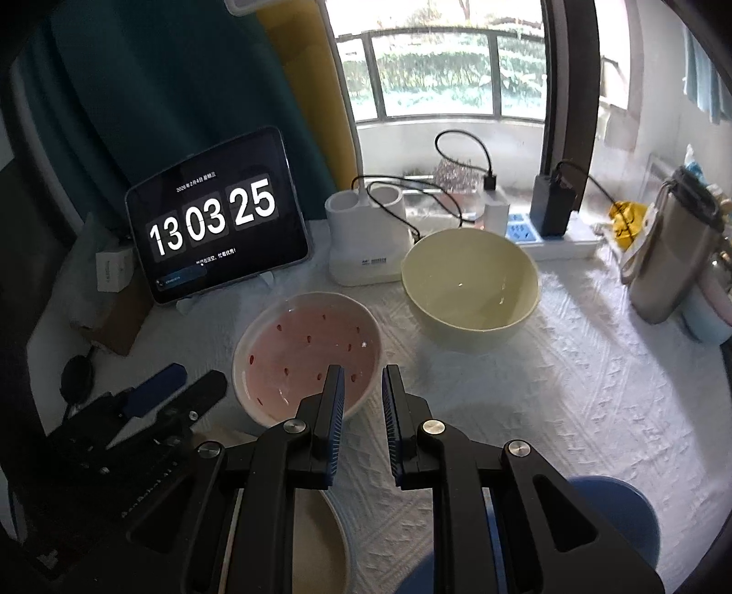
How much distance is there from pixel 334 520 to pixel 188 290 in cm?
33.0

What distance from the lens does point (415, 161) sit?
1.63 metres

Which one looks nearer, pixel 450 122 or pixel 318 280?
pixel 318 280

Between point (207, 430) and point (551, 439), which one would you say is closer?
point (551, 439)

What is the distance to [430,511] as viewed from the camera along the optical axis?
0.519 feet

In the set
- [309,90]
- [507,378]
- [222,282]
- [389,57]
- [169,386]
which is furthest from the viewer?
[389,57]

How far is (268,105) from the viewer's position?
252 mm

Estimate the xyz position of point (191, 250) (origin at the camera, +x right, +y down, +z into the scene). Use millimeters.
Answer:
(-224, -63, 317)

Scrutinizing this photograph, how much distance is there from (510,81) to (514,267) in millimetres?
1797

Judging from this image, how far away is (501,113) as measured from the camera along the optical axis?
4.465 feet

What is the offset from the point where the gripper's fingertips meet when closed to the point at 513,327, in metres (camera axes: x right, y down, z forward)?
(0.105, -0.016, 0.049)

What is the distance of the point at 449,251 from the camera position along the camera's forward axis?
0.846ft

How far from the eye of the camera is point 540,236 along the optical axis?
282mm

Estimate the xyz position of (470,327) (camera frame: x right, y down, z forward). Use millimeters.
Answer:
(103, 28, 254)

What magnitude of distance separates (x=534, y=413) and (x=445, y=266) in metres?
0.16

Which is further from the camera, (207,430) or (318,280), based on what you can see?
(318,280)

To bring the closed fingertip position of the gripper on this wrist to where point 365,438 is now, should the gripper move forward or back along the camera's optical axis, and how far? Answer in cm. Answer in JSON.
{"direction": "forward", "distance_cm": 7.7}

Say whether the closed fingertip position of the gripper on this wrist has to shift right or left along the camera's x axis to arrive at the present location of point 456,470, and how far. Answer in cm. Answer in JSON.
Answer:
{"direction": "right", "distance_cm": 2.1}

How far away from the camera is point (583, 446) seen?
0.15 metres

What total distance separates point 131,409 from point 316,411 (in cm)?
14.9

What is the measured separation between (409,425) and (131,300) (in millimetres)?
417

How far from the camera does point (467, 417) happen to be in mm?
202

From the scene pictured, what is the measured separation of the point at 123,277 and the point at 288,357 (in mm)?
265

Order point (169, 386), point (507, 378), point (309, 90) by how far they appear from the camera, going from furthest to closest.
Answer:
point (309, 90) > point (507, 378) > point (169, 386)

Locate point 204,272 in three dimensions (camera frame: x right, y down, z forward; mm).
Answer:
(-208, -34, 328)

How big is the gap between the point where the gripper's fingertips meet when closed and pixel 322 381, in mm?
122

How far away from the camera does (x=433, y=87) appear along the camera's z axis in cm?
134.4
